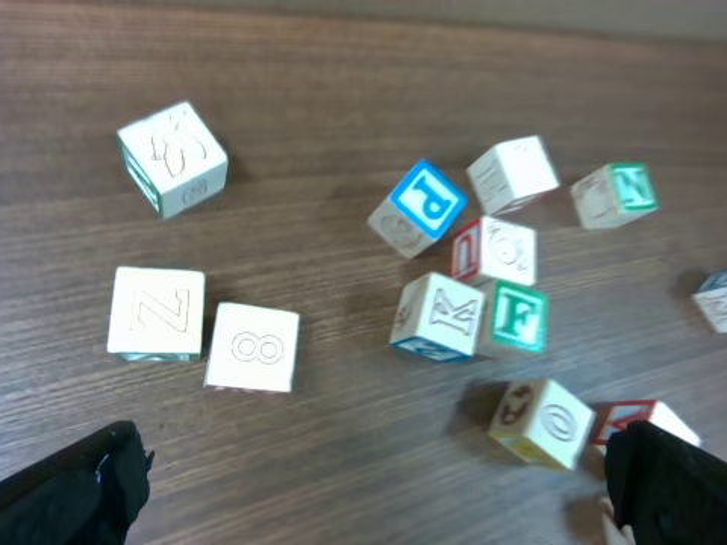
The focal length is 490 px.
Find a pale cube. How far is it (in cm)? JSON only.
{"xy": [176, 159], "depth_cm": 18.8}
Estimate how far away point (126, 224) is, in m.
0.203
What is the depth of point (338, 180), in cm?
24.4
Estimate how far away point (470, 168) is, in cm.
26.7
